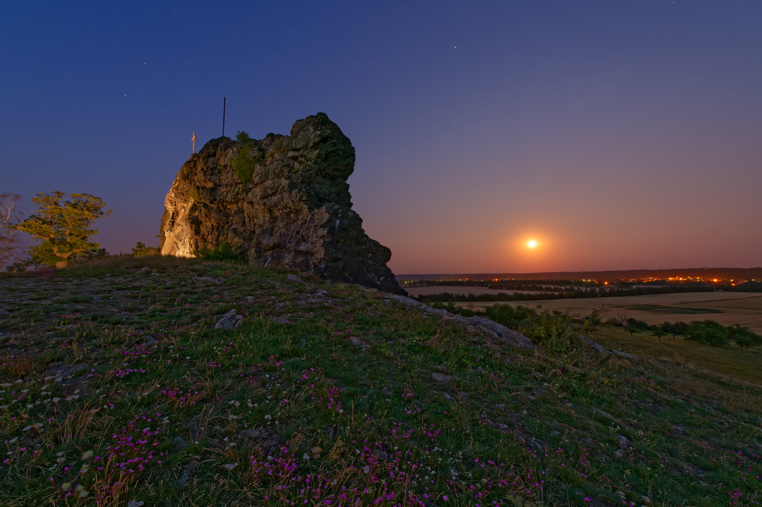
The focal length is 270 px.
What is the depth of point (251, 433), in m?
3.63
